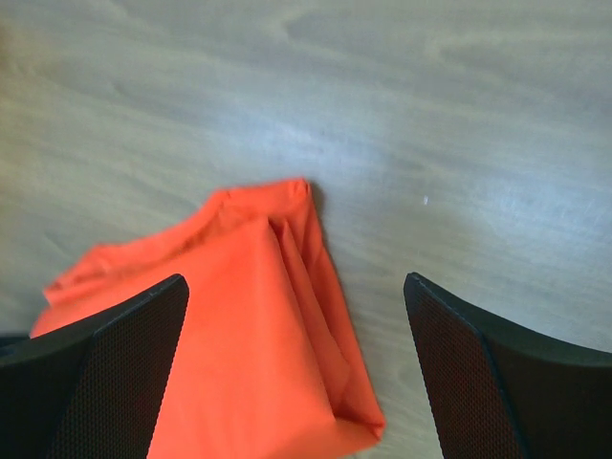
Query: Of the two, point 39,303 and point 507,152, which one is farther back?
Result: point 39,303
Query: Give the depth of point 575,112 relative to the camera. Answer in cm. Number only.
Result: 21.3
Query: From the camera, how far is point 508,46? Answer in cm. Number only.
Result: 22.0
